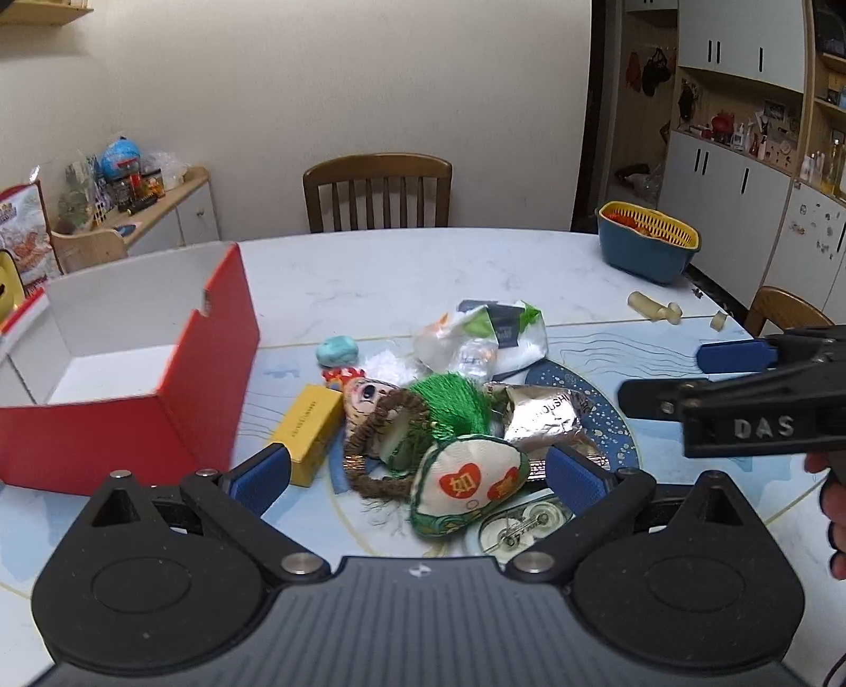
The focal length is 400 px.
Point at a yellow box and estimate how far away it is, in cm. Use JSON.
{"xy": [312, 420], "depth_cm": 26.8}
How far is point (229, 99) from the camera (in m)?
0.93
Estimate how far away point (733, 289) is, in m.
1.68
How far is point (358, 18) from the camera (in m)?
0.85
